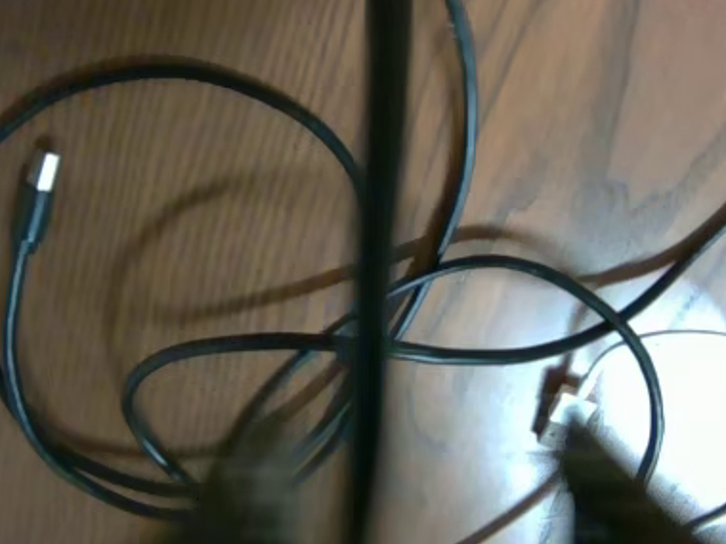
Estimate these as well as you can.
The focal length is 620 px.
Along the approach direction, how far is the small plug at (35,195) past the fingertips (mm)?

About 123 millimeters

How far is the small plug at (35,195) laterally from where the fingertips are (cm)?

Left: 12.7 centimeters

